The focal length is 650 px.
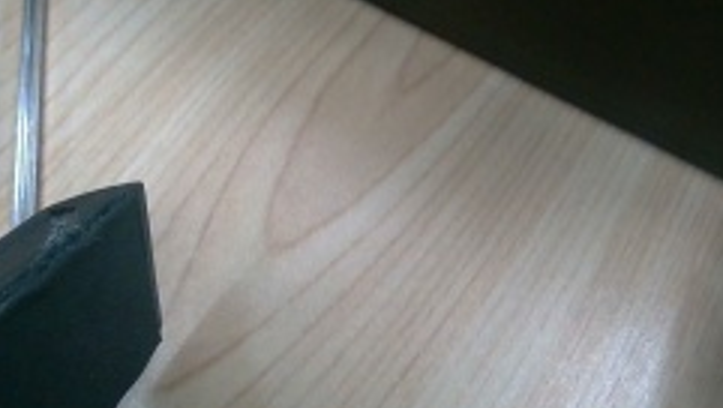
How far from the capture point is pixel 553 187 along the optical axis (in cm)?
11.2

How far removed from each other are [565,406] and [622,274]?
2.4 centimetres

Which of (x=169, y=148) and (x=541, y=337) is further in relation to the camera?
(x=169, y=148)

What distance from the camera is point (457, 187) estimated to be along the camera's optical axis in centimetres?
11.3

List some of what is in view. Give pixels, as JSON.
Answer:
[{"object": "clear lid", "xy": [25, 22]}]

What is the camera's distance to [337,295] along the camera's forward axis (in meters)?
0.11

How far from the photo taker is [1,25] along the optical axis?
13.6cm

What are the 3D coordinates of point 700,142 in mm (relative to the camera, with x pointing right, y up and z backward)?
(57, 10, -105)

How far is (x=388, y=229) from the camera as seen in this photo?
111 millimetres

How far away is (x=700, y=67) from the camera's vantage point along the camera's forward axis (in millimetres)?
93

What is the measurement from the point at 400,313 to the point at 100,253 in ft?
0.16

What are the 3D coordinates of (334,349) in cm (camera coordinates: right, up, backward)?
(-0.4, -2.2, -10.2)

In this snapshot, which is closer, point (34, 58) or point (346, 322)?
point (346, 322)

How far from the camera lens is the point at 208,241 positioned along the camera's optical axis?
0.366 feet

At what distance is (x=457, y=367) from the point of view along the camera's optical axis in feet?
0.33
